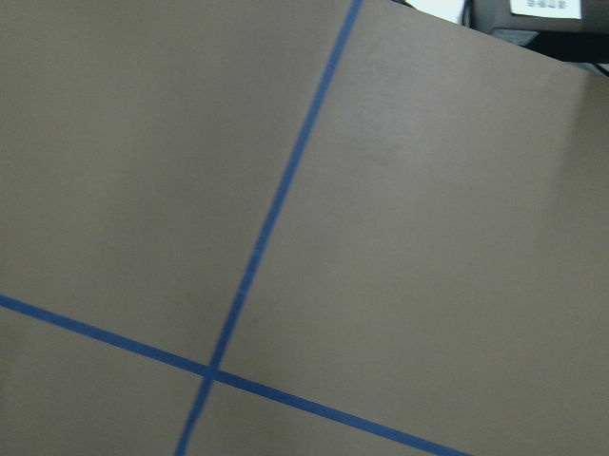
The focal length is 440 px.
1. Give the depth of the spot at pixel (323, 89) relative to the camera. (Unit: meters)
Roughly 0.427m from the viewpoint.
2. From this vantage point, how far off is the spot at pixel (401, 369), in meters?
Around 0.405m.
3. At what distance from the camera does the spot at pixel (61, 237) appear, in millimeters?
Its depth is about 397mm.
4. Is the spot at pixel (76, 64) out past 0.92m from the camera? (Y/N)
N.
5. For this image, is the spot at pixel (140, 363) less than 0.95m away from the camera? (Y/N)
Y.
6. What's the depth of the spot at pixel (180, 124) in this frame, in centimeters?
Roughly 41.4cm from the viewpoint.
